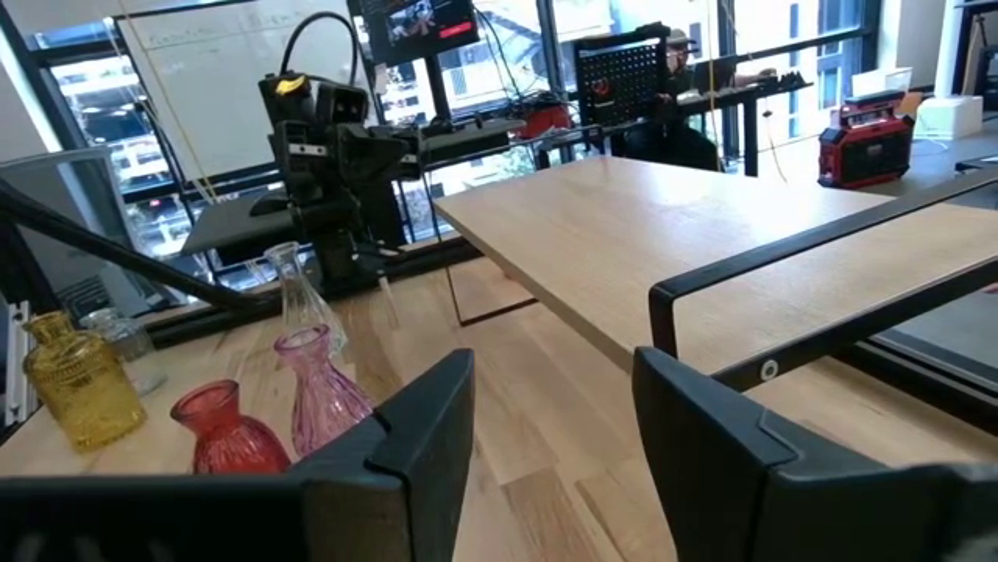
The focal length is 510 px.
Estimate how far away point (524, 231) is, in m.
0.346
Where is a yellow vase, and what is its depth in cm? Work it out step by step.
Location: (74, 372)
Endpoints: (41, 316), (115, 439)
Size in the image = sqrt((115 - 41)^2 + (439 - 316)^2) = 144 px
Real size: about 13.0 cm
Distance = focal length * real size / size in the image = 510 * 13.0 / 144 = 46.0 cm
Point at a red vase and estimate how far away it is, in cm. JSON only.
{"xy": [237, 450], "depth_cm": 29.5}
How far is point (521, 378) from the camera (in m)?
0.450
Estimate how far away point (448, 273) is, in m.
0.740
